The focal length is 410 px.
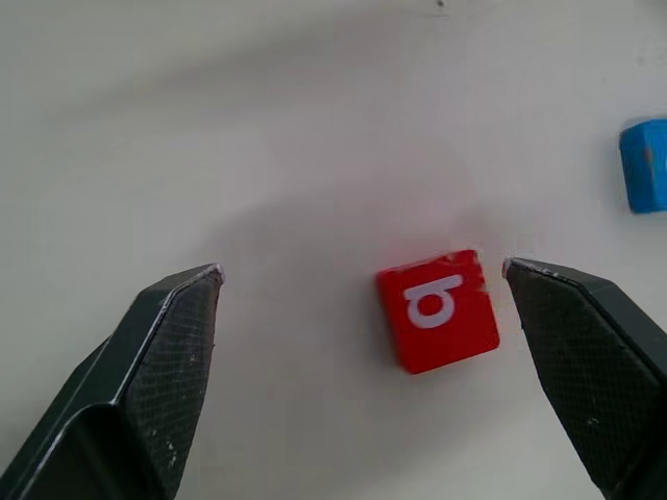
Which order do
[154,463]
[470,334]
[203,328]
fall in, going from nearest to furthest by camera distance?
[154,463] < [203,328] < [470,334]

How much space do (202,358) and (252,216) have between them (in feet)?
0.150

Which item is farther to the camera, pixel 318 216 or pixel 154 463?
pixel 318 216

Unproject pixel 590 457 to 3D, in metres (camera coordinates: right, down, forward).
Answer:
(0.045, 0.036, 0.070)

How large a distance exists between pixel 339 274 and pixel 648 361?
0.074 metres

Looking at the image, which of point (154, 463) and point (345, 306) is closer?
point (154, 463)

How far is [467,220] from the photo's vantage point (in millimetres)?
123

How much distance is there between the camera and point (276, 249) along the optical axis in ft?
0.382

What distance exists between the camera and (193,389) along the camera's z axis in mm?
78

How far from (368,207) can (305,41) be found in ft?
0.176

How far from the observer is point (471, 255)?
11.7 cm

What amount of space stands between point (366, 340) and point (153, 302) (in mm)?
64

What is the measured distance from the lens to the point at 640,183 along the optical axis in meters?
0.136

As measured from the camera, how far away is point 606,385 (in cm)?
6.5

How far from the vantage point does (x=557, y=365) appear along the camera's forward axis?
3.13 inches

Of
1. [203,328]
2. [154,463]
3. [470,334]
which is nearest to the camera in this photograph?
[154,463]

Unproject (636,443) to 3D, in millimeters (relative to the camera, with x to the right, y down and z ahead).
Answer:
(45, 29, 60)

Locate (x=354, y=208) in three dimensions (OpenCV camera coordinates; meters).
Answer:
(0.007, -0.012, 0.120)

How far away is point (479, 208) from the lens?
4.88 inches

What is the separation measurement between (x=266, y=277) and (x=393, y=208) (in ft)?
0.138

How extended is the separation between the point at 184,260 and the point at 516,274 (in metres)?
0.085

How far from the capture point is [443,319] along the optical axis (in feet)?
0.378

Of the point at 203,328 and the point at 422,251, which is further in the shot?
the point at 422,251
